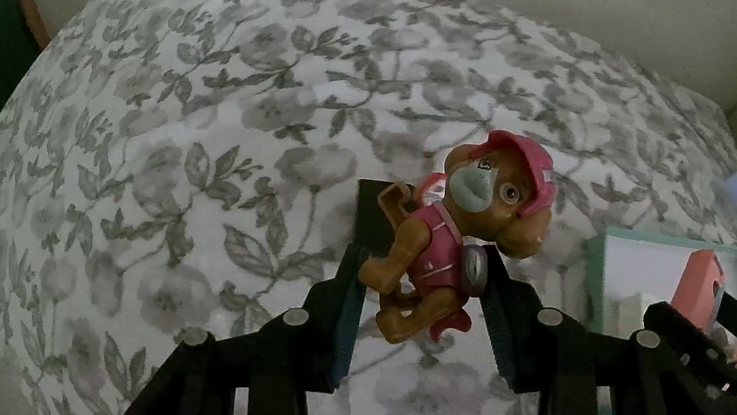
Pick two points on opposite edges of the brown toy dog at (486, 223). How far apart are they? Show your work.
Real span ≈ 6.5 cm
Edges: (374, 290), (553, 185)
Apparent span = √((553 − 374)² + (290 − 185)²) = 208 px
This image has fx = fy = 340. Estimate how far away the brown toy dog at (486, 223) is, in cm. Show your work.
Depth = focal length × real span / apparent span = 340 × 6.5 / 208 = 10.6 cm
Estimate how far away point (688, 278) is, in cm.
13.4
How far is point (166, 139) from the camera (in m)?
0.257
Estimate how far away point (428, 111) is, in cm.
31.3
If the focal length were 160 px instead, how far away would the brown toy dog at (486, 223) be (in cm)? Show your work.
Depth = focal length × real span / apparent span = 160 × 6.5 / 208 = 5.0 cm
